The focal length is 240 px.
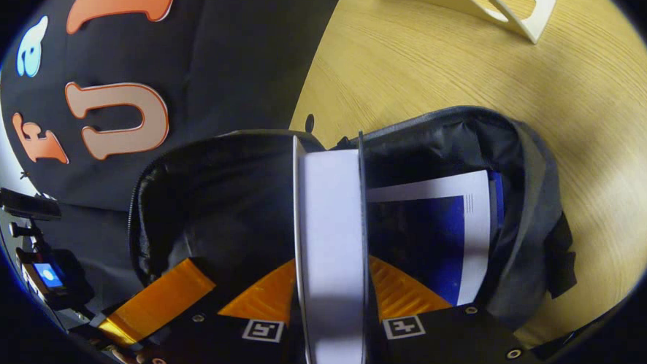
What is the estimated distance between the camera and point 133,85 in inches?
13.80

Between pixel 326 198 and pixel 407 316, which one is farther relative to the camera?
pixel 326 198

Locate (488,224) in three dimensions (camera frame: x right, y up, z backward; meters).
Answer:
(0.124, -0.039, -0.143)

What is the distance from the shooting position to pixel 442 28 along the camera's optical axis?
0.635ft

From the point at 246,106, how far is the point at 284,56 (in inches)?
6.74

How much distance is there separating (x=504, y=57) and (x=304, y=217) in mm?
234

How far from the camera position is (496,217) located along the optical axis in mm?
143

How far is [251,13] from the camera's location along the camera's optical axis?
0.344 m

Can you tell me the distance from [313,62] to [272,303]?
58.7cm

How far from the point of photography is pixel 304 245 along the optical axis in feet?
0.379

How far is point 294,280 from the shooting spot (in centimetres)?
11.6

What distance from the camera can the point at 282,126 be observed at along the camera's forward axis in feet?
2.034

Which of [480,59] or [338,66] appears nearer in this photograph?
[480,59]

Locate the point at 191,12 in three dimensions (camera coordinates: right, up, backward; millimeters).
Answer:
(-263, 370, -282)

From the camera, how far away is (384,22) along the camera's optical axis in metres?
0.282

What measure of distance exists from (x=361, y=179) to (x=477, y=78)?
18.3 cm
